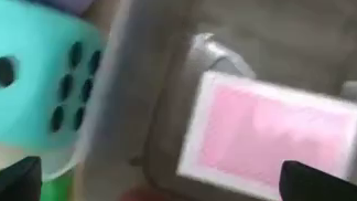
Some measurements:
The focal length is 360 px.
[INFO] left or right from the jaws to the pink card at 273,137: right
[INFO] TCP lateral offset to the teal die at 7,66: 3.0 inches left
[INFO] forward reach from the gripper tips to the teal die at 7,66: 3.6 inches
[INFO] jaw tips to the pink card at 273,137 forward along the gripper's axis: 3.7 inches
